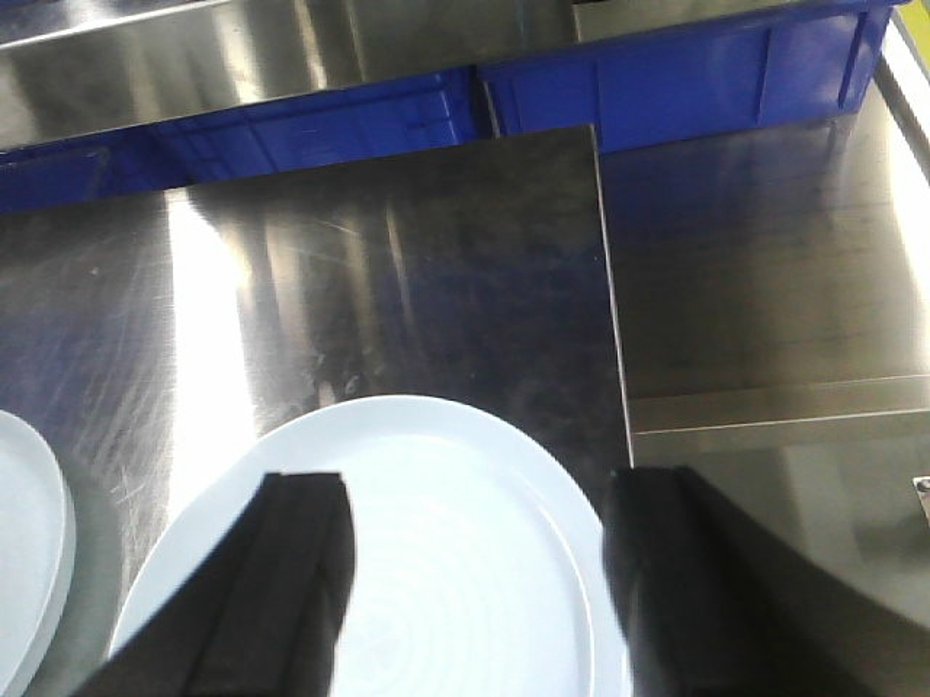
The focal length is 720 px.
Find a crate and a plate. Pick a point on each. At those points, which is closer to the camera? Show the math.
Crate: at (799, 61), depth ≈ 86.9 cm
Plate: at (480, 598), depth ≈ 26.2 cm
Comparison: 26.2 < 86.9
Answer: plate
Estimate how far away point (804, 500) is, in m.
1.019
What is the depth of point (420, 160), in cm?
41.9
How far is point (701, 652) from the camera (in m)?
0.075
